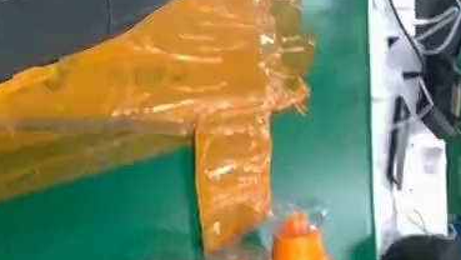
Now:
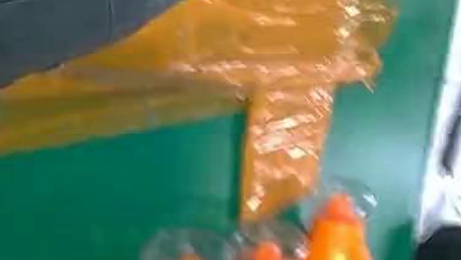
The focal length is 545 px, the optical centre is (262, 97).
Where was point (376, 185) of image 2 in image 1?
[329, 204]
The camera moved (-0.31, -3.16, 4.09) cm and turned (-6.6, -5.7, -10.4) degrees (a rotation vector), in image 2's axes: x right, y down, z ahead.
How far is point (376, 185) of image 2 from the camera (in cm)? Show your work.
In image 1: (329, 204)
Lens distortion: small
With the camera's turn undone = (329, 204) rotated by (6.6, 5.7, 10.4) degrees = (368, 157)
Shift in y = 157 − 185 = -28 px
Pixels from centre = 157 − 97 = 60 px
Depth = (focal length × move down − pixels from centre × move ahead) ÷ shift = (545 × (-3.16) − 60 × 4.09) ÷ (-28) = (-1722.2 − 245.4) ÷ (-28) = -1967.6 ÷ (-28) = 70.3 cm
